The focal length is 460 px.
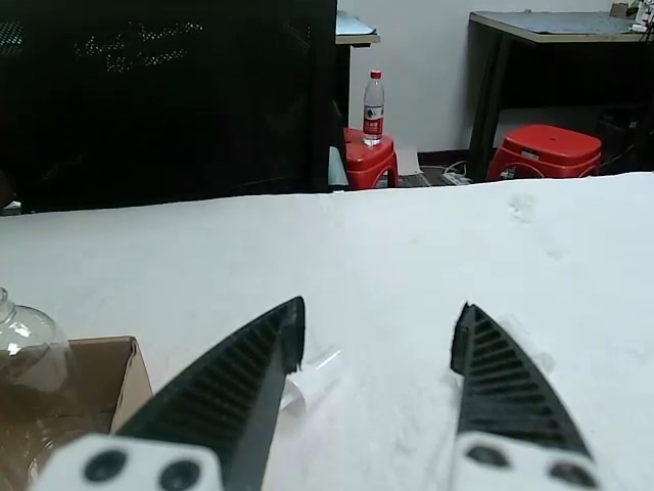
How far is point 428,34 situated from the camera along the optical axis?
1.95 metres

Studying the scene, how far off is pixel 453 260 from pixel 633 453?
0.21 metres

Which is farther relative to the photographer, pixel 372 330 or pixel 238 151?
pixel 238 151

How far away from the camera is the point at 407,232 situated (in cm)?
47.8

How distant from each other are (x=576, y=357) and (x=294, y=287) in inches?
8.86

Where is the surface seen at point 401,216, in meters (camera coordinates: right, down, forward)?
(0.072, -0.032, 0.507)

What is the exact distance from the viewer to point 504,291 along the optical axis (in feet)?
1.31

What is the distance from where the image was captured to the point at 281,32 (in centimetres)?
59.2

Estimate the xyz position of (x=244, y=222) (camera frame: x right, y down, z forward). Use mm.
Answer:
(-98, -25, 493)

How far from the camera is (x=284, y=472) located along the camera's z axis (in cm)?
26.5

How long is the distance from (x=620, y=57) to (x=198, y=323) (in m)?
2.18

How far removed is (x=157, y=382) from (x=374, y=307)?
17.1 cm

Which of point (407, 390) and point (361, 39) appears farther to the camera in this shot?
point (361, 39)

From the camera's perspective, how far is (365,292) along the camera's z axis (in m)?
0.40

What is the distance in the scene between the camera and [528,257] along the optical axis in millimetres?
444

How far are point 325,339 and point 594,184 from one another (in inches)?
17.44

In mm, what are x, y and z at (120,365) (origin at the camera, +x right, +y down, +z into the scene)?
(-123, 68, 263)

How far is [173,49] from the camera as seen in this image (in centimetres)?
57.1

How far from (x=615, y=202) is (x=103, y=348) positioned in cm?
56.0

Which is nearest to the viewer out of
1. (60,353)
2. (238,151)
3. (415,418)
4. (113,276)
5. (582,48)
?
(60,353)

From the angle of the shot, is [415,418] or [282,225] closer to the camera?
[415,418]

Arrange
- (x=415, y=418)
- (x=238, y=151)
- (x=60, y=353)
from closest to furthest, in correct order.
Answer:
(x=60, y=353)
(x=415, y=418)
(x=238, y=151)

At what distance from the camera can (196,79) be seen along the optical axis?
0.60 m
